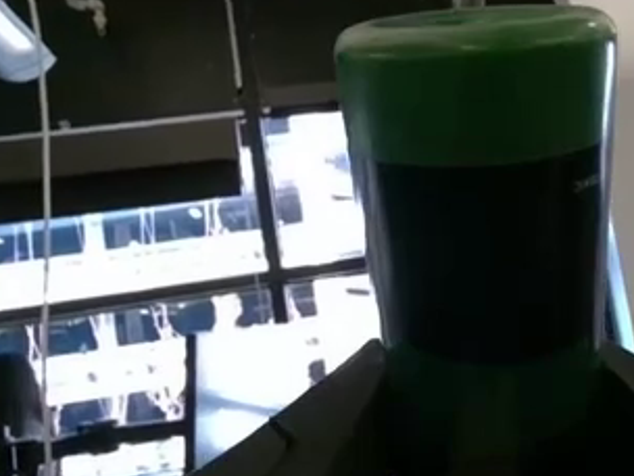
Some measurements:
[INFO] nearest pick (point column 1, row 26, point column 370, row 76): point column 370, row 76
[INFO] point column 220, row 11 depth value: 11.2 feet
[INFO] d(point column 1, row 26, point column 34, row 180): 4.5 feet
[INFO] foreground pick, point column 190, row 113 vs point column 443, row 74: point column 443, row 74
